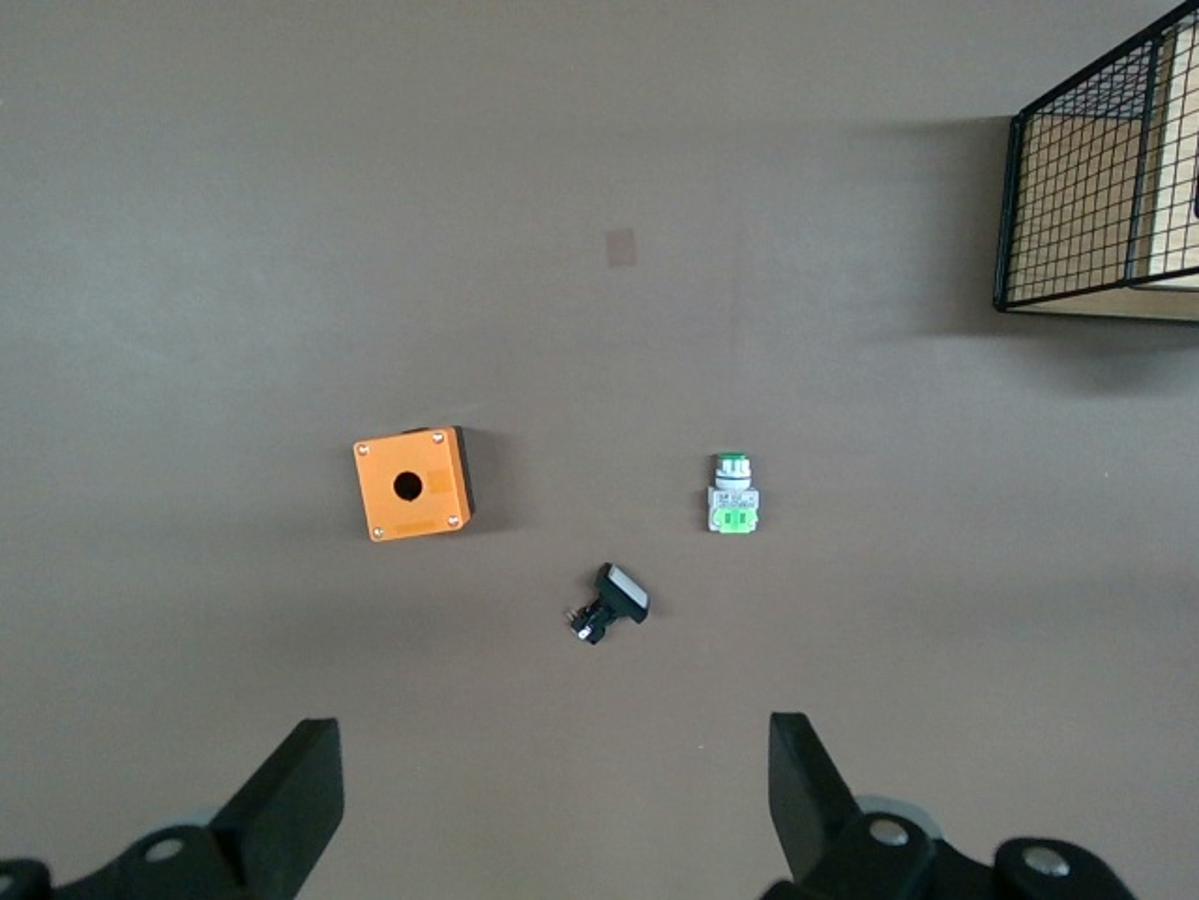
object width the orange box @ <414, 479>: 7.9 cm.
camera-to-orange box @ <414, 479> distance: 55.2 cm.
